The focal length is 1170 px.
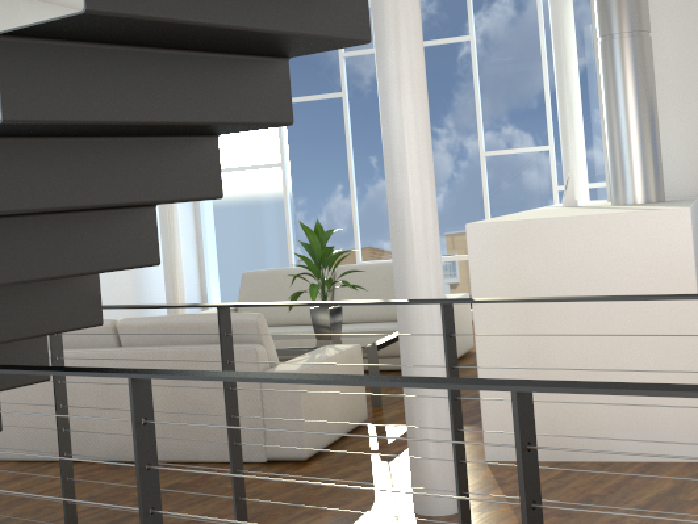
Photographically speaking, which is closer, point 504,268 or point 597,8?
point 504,268

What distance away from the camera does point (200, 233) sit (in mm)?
9296

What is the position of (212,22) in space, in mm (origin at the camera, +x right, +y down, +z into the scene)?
(-268, -469, 2254)

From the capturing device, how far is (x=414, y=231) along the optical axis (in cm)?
351

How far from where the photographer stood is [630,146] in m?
4.99

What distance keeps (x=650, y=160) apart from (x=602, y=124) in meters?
0.99

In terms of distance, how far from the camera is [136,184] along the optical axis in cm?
276

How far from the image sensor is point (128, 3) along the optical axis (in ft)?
6.76

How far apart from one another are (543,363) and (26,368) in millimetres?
2414

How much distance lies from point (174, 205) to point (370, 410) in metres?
3.38

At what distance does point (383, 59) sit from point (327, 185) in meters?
5.50

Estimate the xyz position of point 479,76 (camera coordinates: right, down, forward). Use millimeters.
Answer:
(949, -1360, 8591)

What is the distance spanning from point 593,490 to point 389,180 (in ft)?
3.81

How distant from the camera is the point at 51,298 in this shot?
10.4ft

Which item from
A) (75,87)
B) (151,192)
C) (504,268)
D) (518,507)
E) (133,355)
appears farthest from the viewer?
(133,355)

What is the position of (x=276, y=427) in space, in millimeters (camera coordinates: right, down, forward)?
(-273, 618, 4389)

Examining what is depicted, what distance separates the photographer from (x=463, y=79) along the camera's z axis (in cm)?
862

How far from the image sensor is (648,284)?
4010 mm

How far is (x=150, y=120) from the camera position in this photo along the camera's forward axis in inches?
96.5

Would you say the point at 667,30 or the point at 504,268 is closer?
the point at 504,268

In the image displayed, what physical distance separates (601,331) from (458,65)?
4865 millimetres

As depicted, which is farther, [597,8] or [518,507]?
[597,8]

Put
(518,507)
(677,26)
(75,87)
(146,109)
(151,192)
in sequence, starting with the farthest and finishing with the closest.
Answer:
(677,26) → (518,507) → (151,192) → (146,109) → (75,87)
